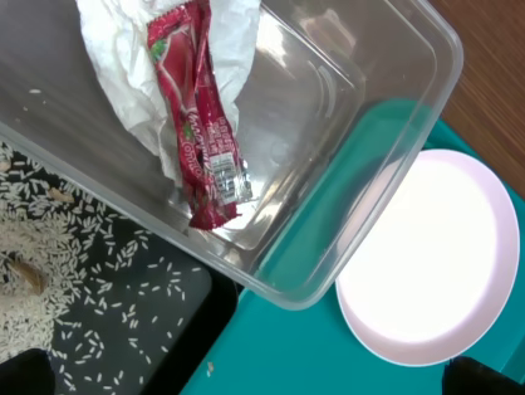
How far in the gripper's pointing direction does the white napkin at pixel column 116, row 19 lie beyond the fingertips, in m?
0.196
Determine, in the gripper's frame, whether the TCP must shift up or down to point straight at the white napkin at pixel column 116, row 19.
up
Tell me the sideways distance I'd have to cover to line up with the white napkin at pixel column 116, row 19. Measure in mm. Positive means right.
-79
